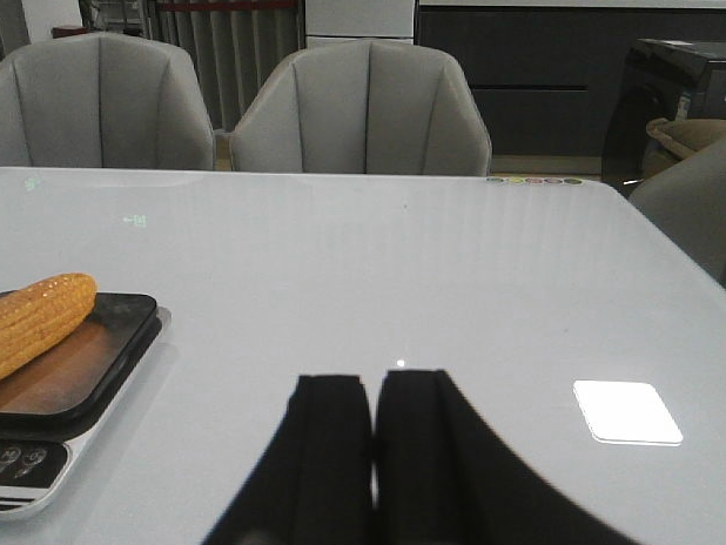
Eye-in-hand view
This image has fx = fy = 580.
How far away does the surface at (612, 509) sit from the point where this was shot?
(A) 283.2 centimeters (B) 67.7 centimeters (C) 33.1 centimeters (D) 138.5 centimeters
C
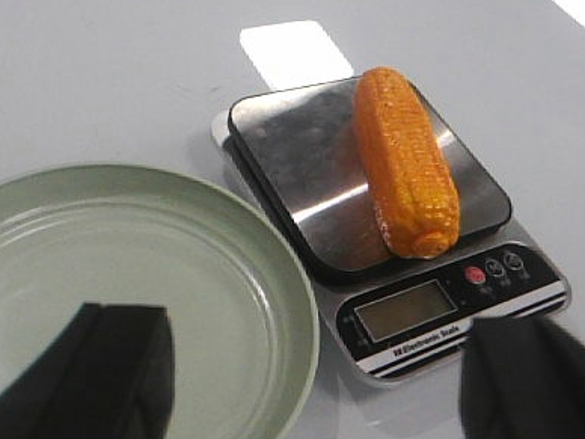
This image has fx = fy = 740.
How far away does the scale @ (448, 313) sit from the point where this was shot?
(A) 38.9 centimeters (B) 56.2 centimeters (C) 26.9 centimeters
A
